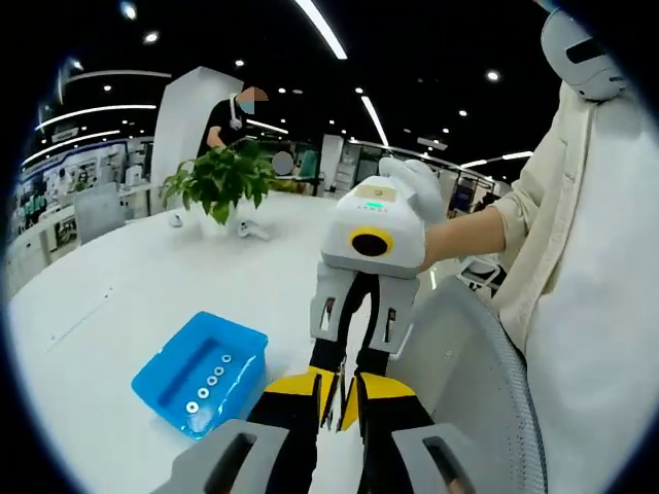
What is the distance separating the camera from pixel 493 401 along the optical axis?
150 millimetres

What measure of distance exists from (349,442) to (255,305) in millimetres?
297

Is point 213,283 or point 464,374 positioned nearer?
point 464,374

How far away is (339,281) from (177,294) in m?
0.390

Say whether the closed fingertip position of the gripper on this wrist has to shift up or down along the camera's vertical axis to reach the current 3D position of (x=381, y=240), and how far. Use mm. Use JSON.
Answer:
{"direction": "up", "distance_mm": 75}

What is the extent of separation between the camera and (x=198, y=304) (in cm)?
35.3

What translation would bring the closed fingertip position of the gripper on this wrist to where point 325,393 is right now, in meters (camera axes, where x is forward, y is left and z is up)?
(0.019, 0.015, -0.029)

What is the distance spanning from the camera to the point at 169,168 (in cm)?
188.8

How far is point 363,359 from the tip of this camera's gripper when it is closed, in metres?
0.034

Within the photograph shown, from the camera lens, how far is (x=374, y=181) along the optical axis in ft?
0.458

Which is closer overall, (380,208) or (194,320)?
(380,208)

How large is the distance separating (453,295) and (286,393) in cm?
29.3

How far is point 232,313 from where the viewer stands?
0.358m

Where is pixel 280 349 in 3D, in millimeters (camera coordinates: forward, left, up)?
(312, 95, -126)

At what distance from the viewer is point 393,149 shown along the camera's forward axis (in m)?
4.897

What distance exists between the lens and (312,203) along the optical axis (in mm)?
1439

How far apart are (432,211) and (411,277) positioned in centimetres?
5.4

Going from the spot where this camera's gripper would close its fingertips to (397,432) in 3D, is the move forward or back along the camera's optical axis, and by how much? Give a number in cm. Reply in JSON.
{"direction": "back", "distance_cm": 6.1}

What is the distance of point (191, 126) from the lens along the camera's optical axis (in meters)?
1.748

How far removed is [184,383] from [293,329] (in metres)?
0.206

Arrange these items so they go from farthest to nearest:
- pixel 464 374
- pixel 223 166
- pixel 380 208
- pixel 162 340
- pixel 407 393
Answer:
1. pixel 223 166
2. pixel 162 340
3. pixel 464 374
4. pixel 380 208
5. pixel 407 393

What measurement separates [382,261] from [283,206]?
1177mm

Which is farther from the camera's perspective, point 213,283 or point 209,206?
point 209,206

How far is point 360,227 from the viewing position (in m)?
0.124

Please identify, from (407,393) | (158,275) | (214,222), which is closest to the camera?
(407,393)

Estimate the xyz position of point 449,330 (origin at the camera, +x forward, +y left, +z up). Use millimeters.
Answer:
(274, -153, -89)

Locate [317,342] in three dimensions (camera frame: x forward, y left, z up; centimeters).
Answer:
(15.5, 1.8, -5.5)
